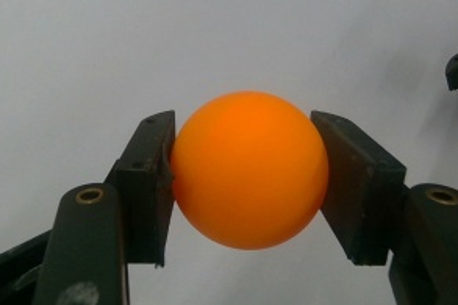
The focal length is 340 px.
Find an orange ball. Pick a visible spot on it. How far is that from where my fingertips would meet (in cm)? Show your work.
Where the fingertips would meet: at (238, 140), depth: about 11.2 cm
Orange ball: at (247, 154), depth: about 8.2 cm
Forward = object depth - fingertip depth = 8.2 - 11.2 = -3.0 cm
Right of the fingertips: about 0.0 cm
Down from the fingertips: about 0.3 cm
Distance = sqrt(forward^2 + right^2 + down^2) = sqrt((-3.0)^2 + 0.0^2 + 0.3^2) = 3.0 cm
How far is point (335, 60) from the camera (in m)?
0.276
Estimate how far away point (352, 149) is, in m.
0.081
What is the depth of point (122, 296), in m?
0.050
